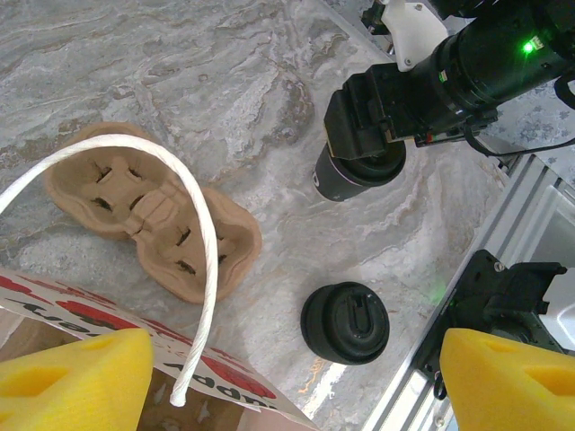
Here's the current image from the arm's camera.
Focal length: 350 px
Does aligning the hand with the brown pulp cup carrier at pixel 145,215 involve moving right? nope
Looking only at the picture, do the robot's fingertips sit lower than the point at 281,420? nope
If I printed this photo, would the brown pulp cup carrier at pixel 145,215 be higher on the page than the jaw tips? yep
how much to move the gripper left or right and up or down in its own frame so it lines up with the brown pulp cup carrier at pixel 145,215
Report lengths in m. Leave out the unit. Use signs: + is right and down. (-0.146, 0.074)
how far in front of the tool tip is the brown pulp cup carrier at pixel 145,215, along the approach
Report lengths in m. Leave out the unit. 0.235
